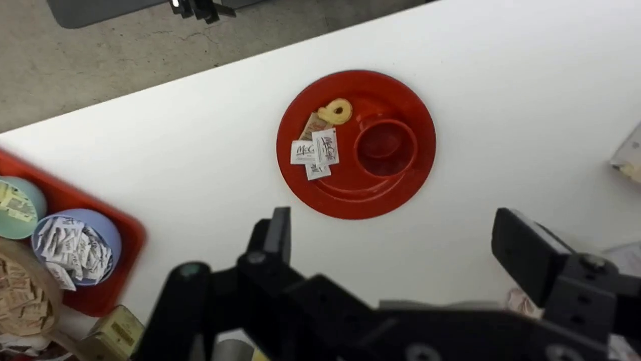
the cookie at 337,112 range from camera - 59.4cm
the small red cup at 385,148 range from camera - 61.1cm
the red plate at 350,206 range from camera - 65.3cm
point 236,210 range from camera - 68.6cm
point 461,323 range from camera - 9.1cm
